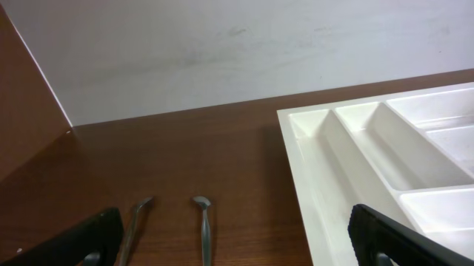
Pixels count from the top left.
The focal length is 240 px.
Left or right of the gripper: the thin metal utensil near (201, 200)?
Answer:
left
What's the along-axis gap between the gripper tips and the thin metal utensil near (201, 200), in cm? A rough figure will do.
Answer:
around 19 centimetres
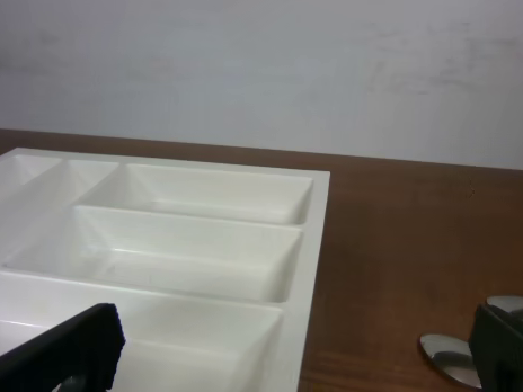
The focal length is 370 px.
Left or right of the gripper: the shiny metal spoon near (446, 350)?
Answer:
right
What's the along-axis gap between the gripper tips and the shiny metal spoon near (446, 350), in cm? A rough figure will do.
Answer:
around 14 centimetres
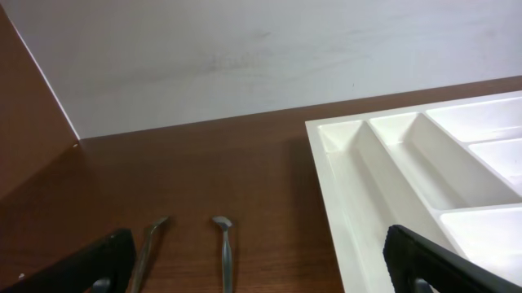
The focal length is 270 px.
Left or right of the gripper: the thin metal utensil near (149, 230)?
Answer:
left
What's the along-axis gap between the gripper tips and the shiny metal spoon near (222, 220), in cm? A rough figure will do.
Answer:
around 19 centimetres
